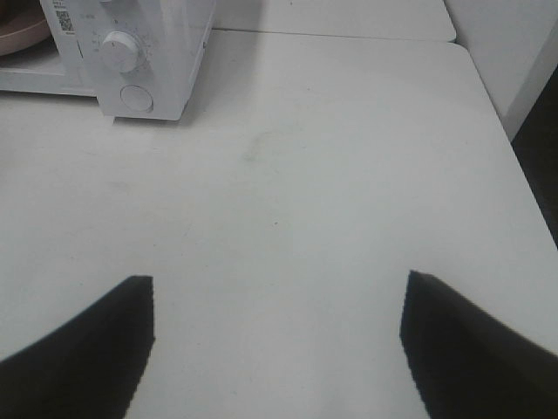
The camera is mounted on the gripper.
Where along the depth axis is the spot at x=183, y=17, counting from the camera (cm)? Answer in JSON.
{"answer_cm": 49.8}
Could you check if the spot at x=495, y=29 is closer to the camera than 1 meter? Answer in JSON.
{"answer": true}
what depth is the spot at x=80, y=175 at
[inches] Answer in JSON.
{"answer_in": 18.9}
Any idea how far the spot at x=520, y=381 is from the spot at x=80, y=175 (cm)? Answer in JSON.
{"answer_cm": 48.7}
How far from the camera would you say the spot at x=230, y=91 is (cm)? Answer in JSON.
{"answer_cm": 59.1}
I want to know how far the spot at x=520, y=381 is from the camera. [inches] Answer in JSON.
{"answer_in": 2.7}
